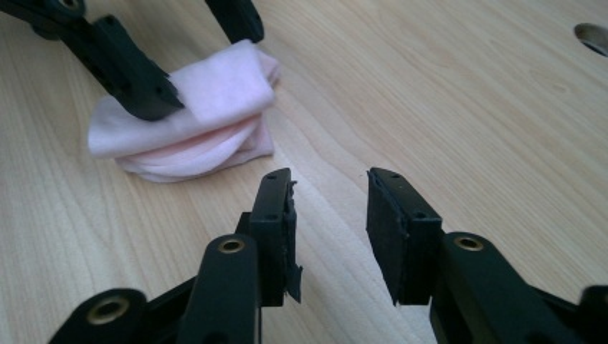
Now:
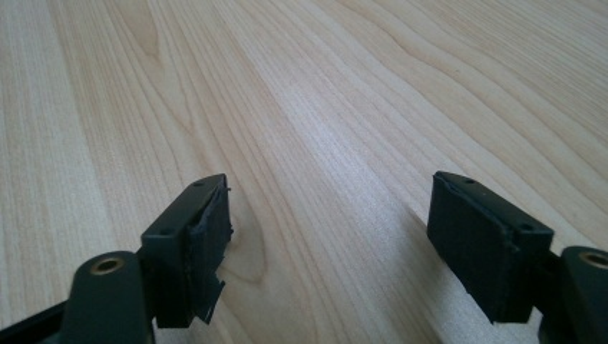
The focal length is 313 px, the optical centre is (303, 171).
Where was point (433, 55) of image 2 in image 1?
[343, 157]
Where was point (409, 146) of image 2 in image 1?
[313, 257]
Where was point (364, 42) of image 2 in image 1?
[283, 142]
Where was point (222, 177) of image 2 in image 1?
on the gripper
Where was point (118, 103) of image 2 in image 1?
[33, 214]
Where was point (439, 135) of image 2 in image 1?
[340, 244]
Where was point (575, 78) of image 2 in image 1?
[455, 182]
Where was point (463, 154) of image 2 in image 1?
[359, 263]
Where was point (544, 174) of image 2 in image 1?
hidden
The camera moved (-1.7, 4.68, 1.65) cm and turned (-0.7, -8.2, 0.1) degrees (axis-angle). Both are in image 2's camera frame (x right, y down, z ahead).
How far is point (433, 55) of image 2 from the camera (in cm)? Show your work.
Match in image 1: (343, 157)
Lens distortion: small
With the camera's turn undone = (343, 157) rotated by (0.7, 8.2, -0.1) degrees = (390, 153)
Disparity in y = 153 - 55 = 98 px
Pixels from centre = 153 - 171 = -18 px
Depth = (focal length × move down - pixels from centre × move ahead) / disparity = (313 × 4.68 - (-18) × 1.65) / 98 = (1464.84 - (-29.7)) / 98 = 1494.54 / 98 = 15.3 cm
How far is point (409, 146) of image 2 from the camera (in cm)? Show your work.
Match in image 1: (313, 257)
Lens distortion: small
With the camera's turn undone = (313, 257) rotated by (0.7, 8.2, -0.1) degrees = (358, 254)
Disparity in y = 254 - 146 = 108 px
Pixels from centre = 254 - 171 = 83 px
Depth = (focal length × move down - pixels from centre × move ahead) / disparity = (313 × 4.68 - 83 × 1.65) / 108 = (1464.84 - 136.95) / 108 = 1327.89 / 108 = 12.3 cm
